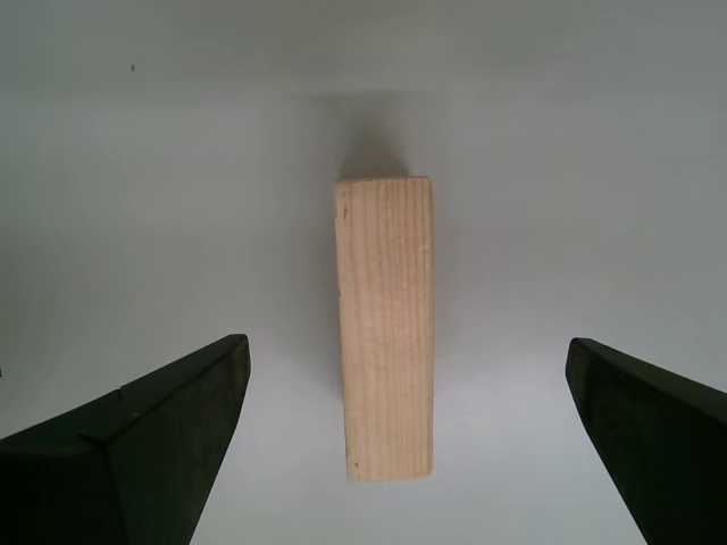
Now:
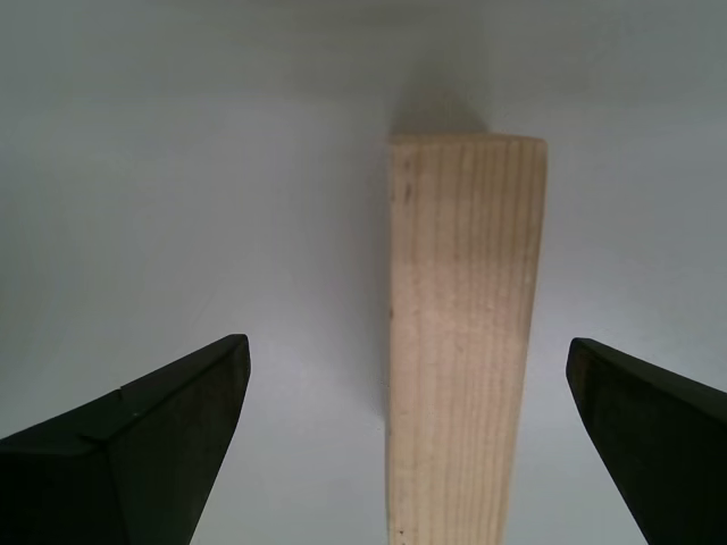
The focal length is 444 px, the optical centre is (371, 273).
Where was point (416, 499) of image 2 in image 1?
[365, 435]
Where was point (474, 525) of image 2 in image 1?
[409, 453]
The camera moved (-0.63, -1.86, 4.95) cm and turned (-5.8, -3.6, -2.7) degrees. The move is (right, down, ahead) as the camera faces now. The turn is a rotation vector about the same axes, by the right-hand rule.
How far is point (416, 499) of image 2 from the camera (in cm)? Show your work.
Match in image 1: (365, 435)
Lens distortion: small
With the camera's turn undone = (365, 435) rotated by (5.8, 3.6, 2.7) degrees = (386, 386)
Parallax in y = 386 - 499 = -113 px
Pixels from centre = 386 - 273 = 113 px
Depth = (focal length * move down - pixels from centre * move ahead) / parallax = (444 * (-1.86) - 113 * 4.95) / (-113) = (-825.84 - 559.35) / (-113) = -1385.19 / (-113) = 12.3 cm
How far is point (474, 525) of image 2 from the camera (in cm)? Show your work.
Match in image 1: (409, 453)
Lens distortion: small
With the camera's turn undone = (409, 453) rotated by (5.8, 3.6, 2.7) degrees = (428, 406)
Parallax in y = 406 - 525 = -119 px
Pixels from centre = 406 - 273 = 133 px
Depth = (focal length * move down - pixels from centre * move ahead) / parallax = (444 * (-1.86) - 133 * 4.95) / (-119) = (-825.84 - 658.35) / (-119) = -1484.19 / (-119) = 12.5 cm
